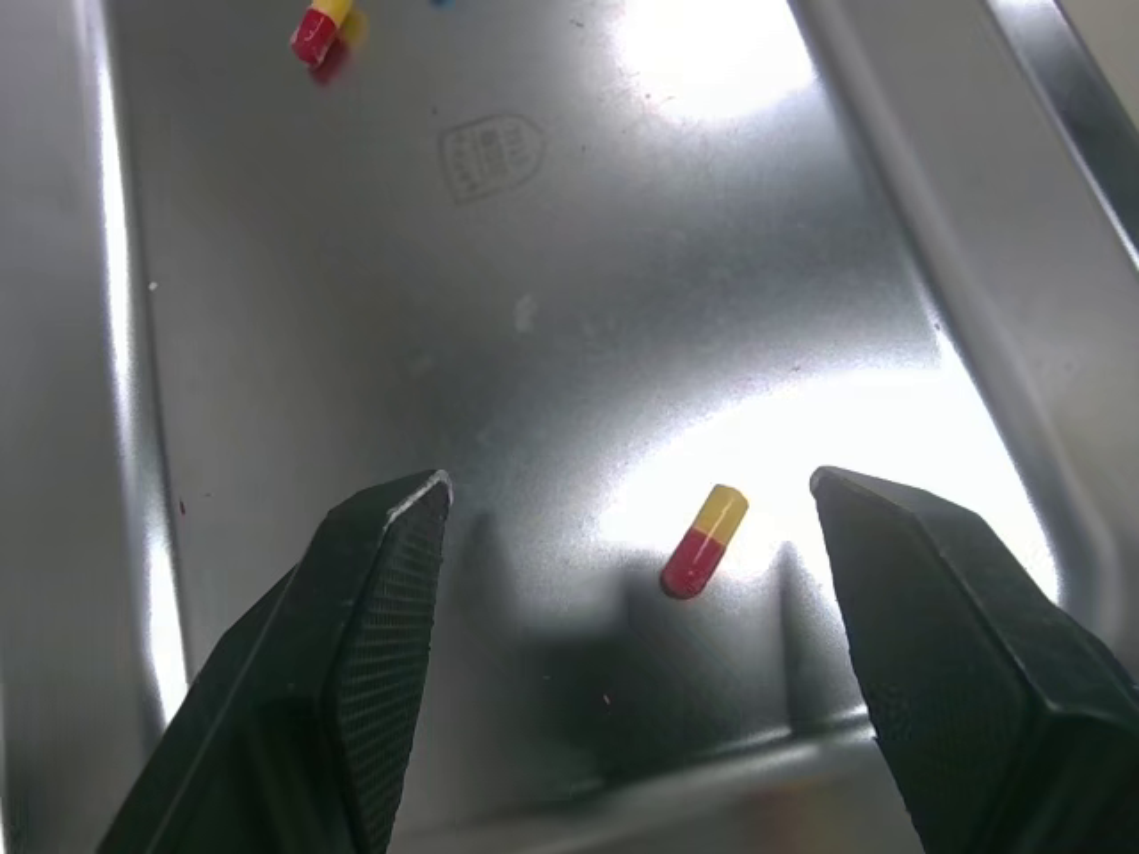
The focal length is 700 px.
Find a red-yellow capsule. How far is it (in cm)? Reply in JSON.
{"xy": [705, 539], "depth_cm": 11.8}
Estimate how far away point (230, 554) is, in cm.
13.3
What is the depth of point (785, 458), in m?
0.121
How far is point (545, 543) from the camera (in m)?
0.124
